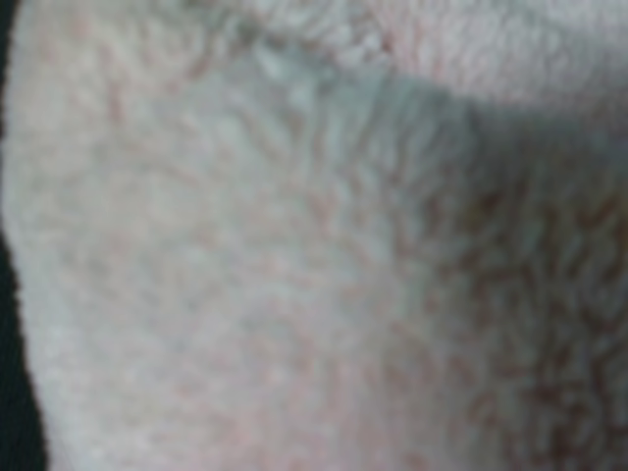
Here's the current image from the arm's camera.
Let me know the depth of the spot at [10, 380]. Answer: Around 134 mm
